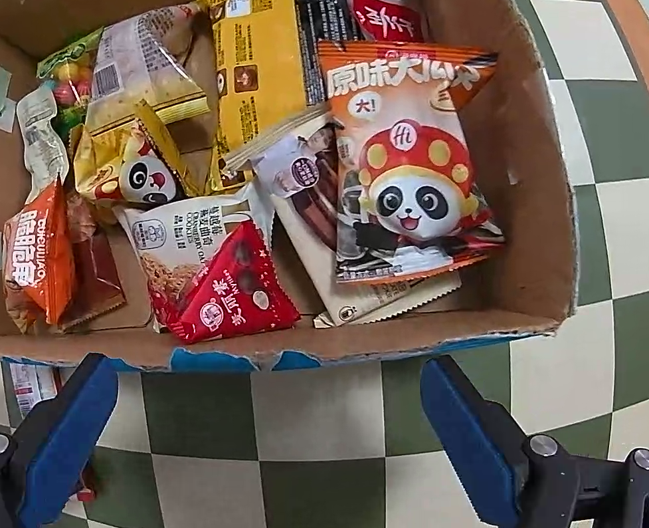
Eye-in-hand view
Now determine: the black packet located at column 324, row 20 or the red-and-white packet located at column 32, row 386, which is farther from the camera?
The red-and-white packet.
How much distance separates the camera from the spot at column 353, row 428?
22.4 centimeters.
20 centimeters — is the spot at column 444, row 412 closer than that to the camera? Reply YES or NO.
YES.
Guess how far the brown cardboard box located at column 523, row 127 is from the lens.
13.4 centimeters.
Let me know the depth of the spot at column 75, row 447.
7.8 centimeters.
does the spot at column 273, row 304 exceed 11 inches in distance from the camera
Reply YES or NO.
NO.
